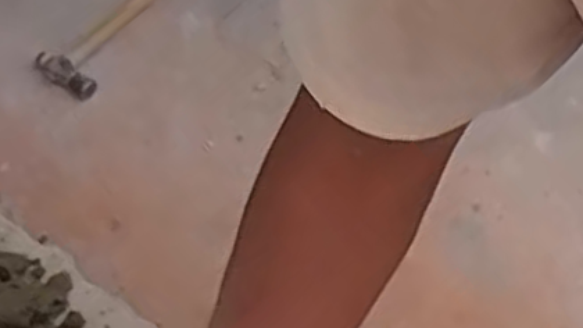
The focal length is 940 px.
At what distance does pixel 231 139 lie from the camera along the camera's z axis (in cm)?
153.7

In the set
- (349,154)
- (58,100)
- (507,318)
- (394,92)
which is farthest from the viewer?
(58,100)

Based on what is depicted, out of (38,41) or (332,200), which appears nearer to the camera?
(332,200)

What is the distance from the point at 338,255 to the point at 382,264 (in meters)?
0.030

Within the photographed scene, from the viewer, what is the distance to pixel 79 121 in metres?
1.589

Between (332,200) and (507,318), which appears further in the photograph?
(507,318)

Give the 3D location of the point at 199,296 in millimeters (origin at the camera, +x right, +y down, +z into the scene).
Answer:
(-137, 196, 1392)

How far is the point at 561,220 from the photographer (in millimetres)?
1510

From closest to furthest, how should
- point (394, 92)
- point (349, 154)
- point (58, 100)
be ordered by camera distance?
point (394, 92) → point (349, 154) → point (58, 100)

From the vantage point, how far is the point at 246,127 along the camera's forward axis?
154.3 cm

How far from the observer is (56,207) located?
1.486m

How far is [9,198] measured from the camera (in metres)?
1.485

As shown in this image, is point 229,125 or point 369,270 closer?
point 369,270

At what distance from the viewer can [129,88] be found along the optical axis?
5.342 ft

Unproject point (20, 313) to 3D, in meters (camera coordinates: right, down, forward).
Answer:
(-0.245, 0.135, 0.853)

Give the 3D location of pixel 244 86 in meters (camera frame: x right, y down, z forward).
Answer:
(-0.078, -0.130, 1.577)

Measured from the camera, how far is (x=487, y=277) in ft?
4.892

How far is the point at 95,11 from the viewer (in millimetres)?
1722

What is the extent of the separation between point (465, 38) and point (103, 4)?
58.06 inches

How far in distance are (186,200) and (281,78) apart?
26.7cm

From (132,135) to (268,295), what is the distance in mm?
1120

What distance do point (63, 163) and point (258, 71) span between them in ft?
1.181

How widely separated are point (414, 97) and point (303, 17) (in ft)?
0.196
